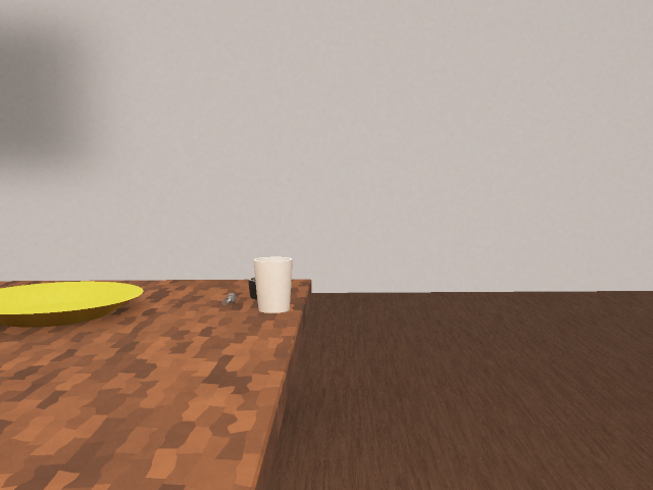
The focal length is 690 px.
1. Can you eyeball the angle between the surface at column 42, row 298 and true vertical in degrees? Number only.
68
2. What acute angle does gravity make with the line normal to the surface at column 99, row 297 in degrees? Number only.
23
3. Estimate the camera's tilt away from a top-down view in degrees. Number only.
84
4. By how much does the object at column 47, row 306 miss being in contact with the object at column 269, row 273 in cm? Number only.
14.3
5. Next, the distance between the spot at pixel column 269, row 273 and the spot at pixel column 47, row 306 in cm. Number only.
29.8
